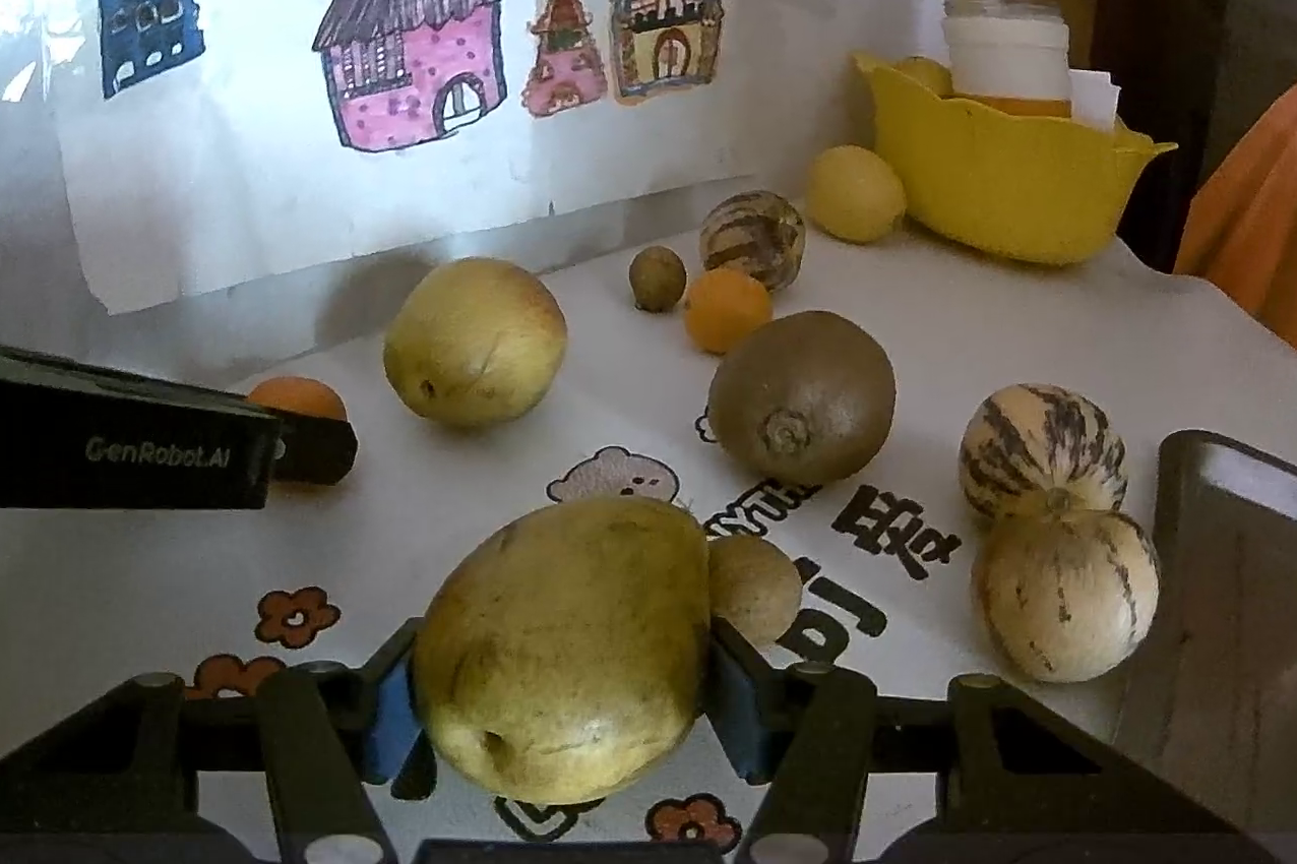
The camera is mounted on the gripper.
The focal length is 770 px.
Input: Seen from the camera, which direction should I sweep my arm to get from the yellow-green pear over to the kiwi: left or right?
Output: right
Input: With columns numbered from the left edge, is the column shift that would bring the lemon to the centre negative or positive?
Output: negative
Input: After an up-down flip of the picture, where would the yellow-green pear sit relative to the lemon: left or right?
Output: left
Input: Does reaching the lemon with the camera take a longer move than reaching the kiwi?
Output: yes
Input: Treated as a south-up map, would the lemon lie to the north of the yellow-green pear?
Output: no
